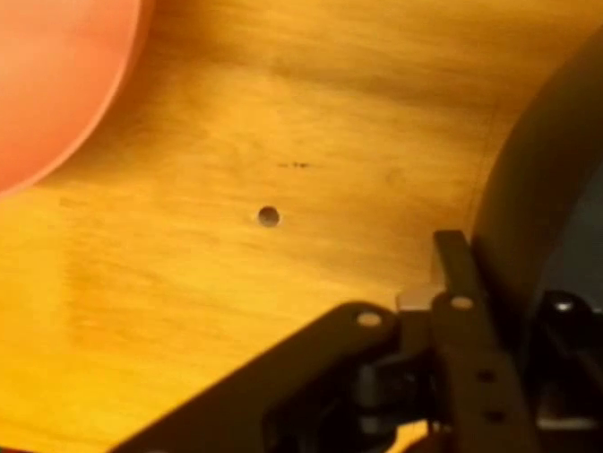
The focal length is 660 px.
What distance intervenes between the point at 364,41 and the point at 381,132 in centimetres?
3.5

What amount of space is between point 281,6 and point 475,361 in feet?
0.58

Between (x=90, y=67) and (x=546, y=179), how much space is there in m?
0.18

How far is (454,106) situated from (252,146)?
0.268 feet

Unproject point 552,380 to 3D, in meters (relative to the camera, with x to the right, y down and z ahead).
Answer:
(0.044, 0.027, 0.114)

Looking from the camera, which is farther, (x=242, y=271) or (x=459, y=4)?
(x=242, y=271)

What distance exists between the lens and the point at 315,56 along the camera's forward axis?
0.25 metres

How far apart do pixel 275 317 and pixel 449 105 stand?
4.74 inches

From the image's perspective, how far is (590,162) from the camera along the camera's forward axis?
0.357ft

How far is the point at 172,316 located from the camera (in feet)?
1.00

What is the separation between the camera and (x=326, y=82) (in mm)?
250

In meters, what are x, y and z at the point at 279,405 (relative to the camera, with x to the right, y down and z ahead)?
(-0.003, 0.026, 0.098)

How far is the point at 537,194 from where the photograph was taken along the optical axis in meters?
0.12

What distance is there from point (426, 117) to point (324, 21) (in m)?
0.05

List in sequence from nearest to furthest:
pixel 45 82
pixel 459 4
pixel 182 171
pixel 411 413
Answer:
pixel 411 413 < pixel 459 4 < pixel 45 82 < pixel 182 171

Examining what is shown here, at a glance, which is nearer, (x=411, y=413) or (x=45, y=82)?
(x=411, y=413)

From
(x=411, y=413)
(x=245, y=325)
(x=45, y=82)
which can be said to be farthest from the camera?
(x=245, y=325)

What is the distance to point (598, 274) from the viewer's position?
0.19m

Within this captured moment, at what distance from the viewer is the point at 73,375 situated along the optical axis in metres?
0.33

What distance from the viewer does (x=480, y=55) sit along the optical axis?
237 millimetres

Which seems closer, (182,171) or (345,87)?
(345,87)

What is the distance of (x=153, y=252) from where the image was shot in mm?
292

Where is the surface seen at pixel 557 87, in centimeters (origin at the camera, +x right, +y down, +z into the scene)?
(5.4, -2.9, 13.5)
